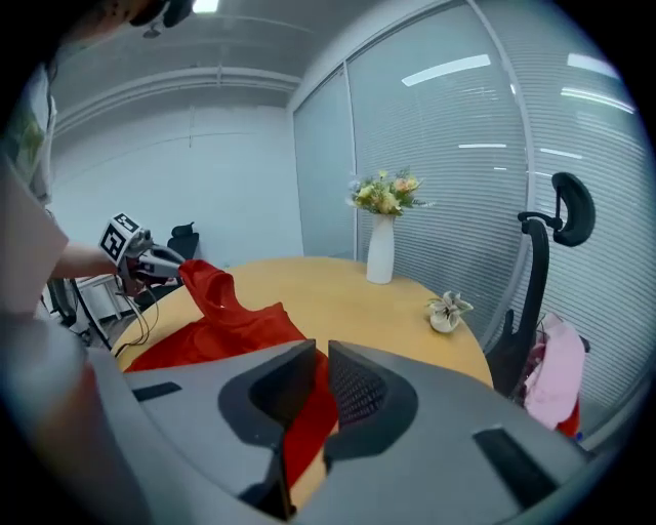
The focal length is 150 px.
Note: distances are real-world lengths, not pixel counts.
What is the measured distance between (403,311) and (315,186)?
164.1 cm

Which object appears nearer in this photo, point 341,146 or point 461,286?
point 461,286

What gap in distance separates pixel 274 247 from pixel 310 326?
6.376 ft

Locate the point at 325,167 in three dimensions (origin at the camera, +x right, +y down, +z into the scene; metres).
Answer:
(0.017, -0.977, 1.405)

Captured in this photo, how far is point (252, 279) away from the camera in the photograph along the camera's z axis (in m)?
0.591

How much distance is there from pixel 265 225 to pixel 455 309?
83.57 inches

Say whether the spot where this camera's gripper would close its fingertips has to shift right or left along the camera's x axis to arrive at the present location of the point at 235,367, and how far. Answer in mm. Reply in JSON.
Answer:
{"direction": "left", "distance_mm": 37}

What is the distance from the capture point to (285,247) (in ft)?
7.172

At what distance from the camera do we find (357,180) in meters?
0.454

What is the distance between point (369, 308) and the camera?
39.7 centimetres

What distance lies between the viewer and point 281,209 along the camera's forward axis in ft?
6.583

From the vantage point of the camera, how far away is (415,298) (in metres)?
0.420

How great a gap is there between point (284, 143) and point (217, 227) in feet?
4.728

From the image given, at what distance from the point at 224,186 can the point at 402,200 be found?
6.819 feet

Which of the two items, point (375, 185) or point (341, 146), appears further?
point (341, 146)

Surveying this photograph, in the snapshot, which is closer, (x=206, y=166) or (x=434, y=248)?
(x=434, y=248)

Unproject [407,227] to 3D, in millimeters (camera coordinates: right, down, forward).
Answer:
(528, -236, 889)

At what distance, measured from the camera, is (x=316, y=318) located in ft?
1.214

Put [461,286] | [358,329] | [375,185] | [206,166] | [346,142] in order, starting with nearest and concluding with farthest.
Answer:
[358,329] → [375,185] → [461,286] → [346,142] → [206,166]

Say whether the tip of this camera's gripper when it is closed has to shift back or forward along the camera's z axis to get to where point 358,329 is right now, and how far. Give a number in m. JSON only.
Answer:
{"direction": "forward", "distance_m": 0.219}

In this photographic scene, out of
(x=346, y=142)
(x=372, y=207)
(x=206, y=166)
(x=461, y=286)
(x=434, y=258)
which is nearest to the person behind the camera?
(x=372, y=207)

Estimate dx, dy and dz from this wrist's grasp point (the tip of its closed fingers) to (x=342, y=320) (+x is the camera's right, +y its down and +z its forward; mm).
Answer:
(53, 82, 252)

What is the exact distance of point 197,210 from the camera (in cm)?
156.1

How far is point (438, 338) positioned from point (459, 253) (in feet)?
2.104

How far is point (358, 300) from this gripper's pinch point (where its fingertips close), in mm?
345

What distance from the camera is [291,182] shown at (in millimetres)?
1948

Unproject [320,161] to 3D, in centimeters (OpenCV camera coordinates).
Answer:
(-3.5, -107.8, 143.8)
